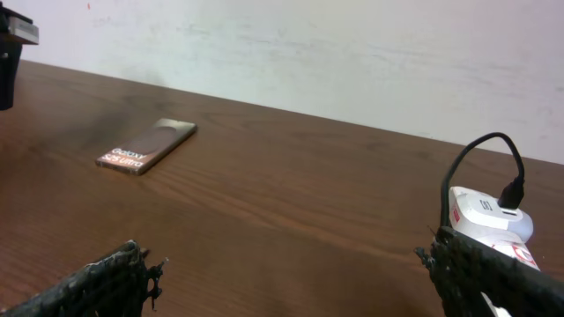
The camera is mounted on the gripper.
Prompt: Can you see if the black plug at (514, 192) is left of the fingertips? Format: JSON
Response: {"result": false}

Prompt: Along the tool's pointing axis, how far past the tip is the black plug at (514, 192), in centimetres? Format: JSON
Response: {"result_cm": 18.0}

